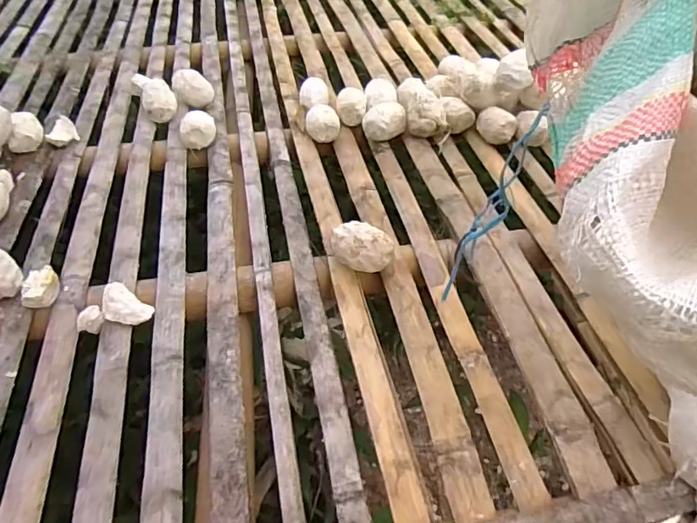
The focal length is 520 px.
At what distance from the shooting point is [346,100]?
3.287 ft

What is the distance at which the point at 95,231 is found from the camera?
79.8 centimetres

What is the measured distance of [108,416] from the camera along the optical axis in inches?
23.53

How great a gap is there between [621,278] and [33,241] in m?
0.79

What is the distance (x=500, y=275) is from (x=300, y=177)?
1.259 ft

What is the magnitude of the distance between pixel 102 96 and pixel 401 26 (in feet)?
2.48

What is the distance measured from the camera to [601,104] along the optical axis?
348 mm

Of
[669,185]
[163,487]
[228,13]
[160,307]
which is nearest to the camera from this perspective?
[669,185]

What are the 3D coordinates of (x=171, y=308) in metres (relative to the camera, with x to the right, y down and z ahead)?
(-0.237, 0.060, 0.700)

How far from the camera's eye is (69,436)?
0.59 metres

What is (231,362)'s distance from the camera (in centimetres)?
64.7

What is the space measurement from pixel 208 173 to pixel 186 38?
0.56 meters

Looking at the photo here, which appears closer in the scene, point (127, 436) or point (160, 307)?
point (127, 436)

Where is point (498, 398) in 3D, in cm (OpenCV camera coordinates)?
(17.7, 16.0, 62.7)

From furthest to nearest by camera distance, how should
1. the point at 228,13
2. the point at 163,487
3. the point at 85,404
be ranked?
the point at 228,13
the point at 85,404
the point at 163,487

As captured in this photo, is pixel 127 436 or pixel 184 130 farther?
pixel 184 130

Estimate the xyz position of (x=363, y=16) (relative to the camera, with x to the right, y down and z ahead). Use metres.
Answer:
(0.041, -0.672, 1.365)

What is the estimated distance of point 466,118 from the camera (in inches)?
37.89

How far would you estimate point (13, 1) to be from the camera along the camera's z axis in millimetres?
1369

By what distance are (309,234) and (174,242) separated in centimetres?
20.3

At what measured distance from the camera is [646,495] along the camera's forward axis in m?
0.55

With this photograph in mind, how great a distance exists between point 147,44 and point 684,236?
1.28 metres

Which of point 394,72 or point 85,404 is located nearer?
point 85,404
